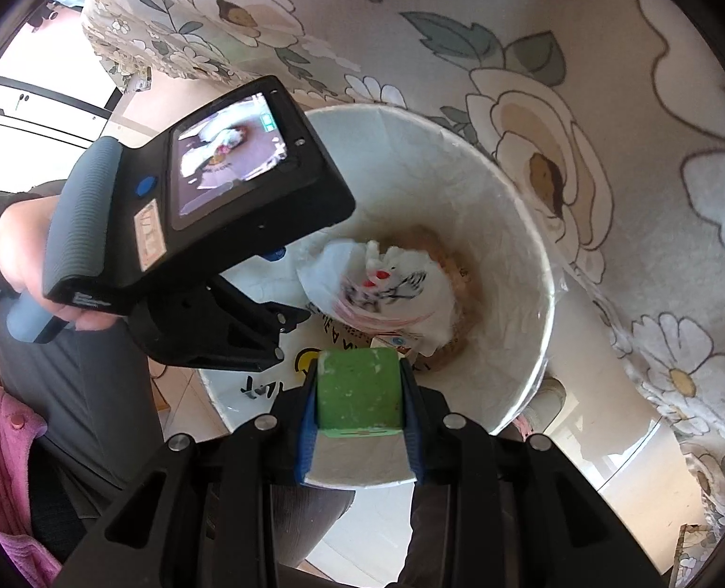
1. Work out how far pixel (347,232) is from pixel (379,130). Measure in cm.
18.3cm
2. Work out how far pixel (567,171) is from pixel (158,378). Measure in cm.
95.9cm
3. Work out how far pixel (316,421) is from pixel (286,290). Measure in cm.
22.1cm
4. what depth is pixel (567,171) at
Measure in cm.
7.3cm
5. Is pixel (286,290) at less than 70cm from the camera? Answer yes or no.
yes
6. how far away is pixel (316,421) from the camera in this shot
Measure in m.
0.092m
